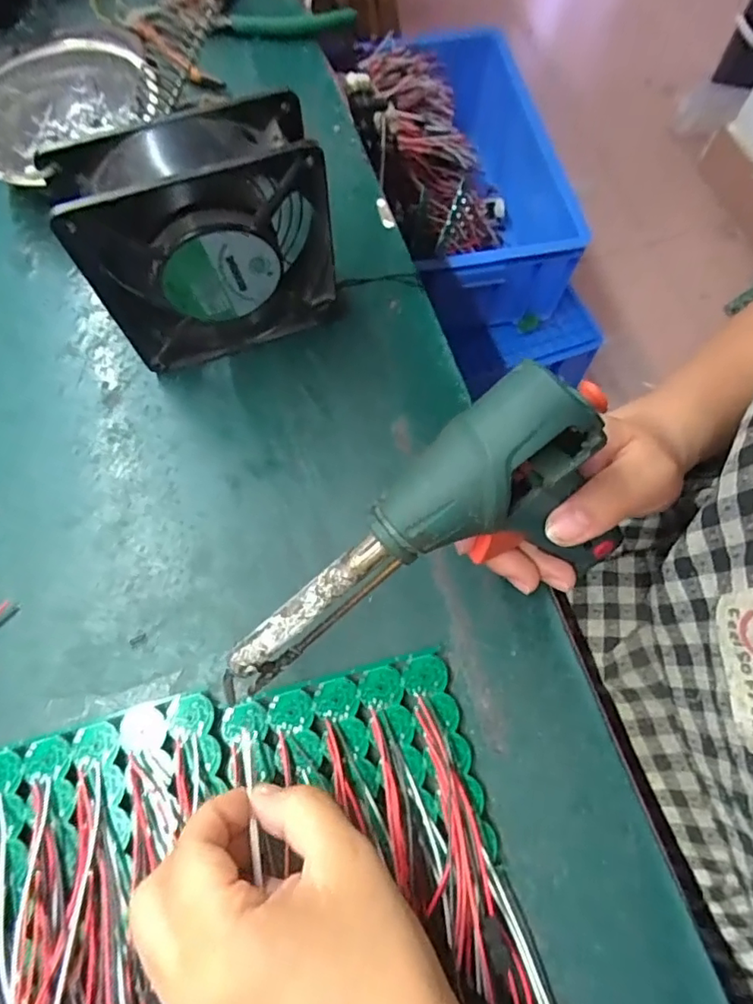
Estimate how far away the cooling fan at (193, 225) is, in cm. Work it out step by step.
Edges: (55, 237), (325, 159)
Real size ~ 14.7 cm
Size in the image = sqrt((325 - 55)**2 + (237 - 159)**2) = 281 px
Focal length ~ 560 px
Distance = focal length * real size / size in the image = 560 * 14.7 / 281 = 29.3 cm
